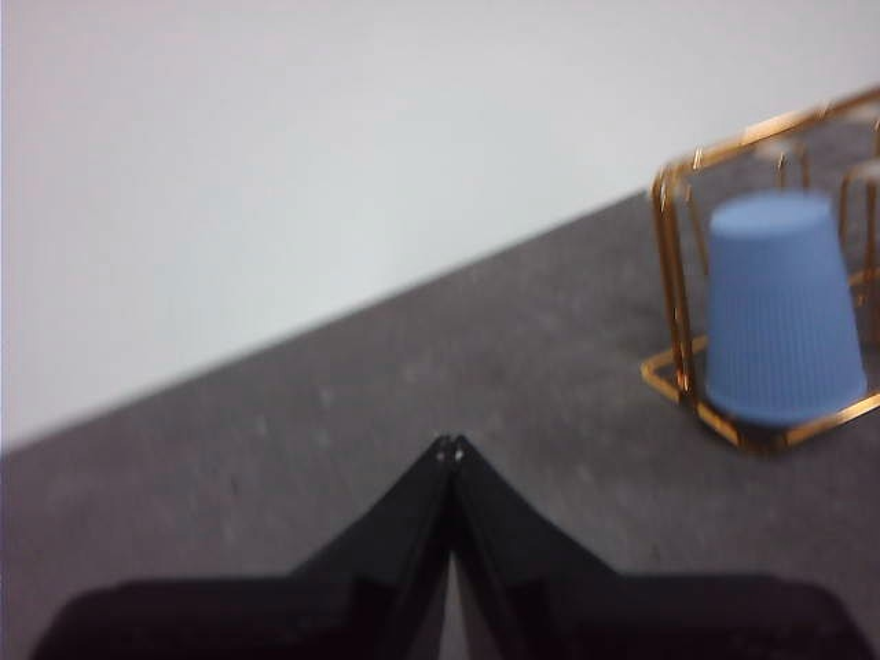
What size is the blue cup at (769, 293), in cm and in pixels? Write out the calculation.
Actual size: about 12.7 cm
Endpoints: (751, 193), (793, 423)
Apparent size = sqrt((793 - 751)^2 + (423 - 193)^2) = 234 px
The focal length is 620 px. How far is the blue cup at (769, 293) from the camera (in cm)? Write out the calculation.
Distance = focal length * actual size / apparent size = 620 * 12.7 / 234 = 33.6 cm
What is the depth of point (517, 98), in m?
0.761
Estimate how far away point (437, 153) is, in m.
0.751
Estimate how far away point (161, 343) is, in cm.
70.7
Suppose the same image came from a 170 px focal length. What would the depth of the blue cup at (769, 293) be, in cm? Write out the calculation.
Distance = focal length * actual size / apparent size = 170 * 12.7 / 234 = 9.2 cm
